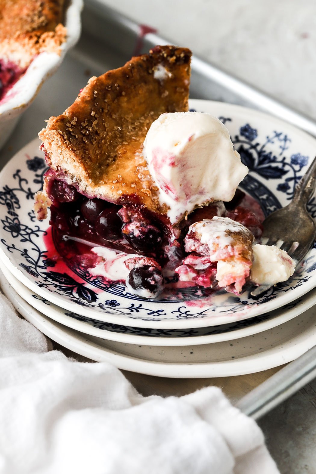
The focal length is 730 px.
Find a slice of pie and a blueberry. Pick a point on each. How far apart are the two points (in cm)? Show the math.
Slice of pie: at (114, 156), depth: about 35.3 cm
Blueberry: at (145, 281), depth: about 32.5 cm
Gap across the image: about 6.1 cm
Depth gap = 35.3 - 32.5 = 2.8 cm
Distance = sqrt(gap across the image^2 + depth gap^2) = sqrt(6.1^2 + 2.8^2) = 6.7 cm
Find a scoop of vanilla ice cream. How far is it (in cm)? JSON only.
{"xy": [192, 161], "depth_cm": 33.3}
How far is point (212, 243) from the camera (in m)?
0.32
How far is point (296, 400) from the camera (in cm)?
30.5
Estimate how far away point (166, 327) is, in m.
0.30
